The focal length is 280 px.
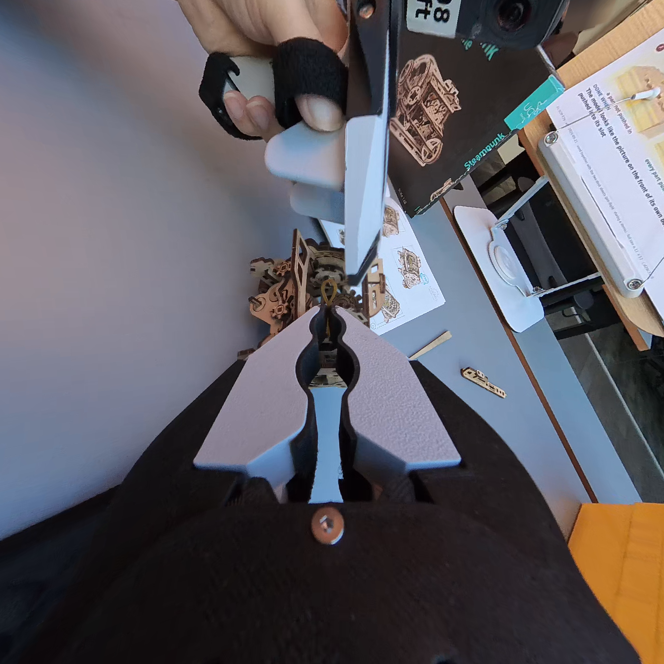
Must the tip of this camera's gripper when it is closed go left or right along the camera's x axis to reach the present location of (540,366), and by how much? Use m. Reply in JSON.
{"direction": "right", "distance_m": 0.325}

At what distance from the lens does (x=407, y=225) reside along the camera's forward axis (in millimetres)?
345

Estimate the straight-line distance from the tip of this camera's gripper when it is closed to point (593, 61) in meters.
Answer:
0.45

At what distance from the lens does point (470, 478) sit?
6.1 cm

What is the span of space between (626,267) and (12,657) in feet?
1.66

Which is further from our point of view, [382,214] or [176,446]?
[382,214]

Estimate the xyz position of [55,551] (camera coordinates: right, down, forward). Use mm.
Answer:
(-104, 82, 105)

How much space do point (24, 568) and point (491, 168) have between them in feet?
10.81

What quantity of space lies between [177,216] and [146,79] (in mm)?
124

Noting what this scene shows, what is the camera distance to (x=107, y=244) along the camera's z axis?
16.5 cm

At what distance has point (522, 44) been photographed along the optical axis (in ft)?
0.49

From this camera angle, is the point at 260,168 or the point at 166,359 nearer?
the point at 166,359

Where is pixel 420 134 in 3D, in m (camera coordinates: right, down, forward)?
(0.104, -0.232, 0.328)

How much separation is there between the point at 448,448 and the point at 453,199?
0.50 m

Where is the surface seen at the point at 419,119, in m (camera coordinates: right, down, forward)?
(0.102, -0.248, 0.326)

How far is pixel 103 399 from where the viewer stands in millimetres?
141

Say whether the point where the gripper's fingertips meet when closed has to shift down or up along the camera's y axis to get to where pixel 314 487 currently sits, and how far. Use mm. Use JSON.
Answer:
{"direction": "down", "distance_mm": 116}

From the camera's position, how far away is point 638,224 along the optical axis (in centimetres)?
30.5

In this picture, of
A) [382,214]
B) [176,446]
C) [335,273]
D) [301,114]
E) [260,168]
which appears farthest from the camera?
[260,168]

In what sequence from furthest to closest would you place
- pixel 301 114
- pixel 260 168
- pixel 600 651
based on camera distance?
pixel 260 168 > pixel 301 114 > pixel 600 651

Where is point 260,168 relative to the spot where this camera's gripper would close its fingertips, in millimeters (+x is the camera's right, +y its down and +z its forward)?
(-63, -135, 100)

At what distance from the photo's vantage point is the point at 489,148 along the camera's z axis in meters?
0.28

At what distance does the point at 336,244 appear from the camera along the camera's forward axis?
0.870ft

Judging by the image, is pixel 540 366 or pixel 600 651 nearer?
pixel 600 651

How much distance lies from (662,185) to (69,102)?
1.748ft

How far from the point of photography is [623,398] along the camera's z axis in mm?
3128

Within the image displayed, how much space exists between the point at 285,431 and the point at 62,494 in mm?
128
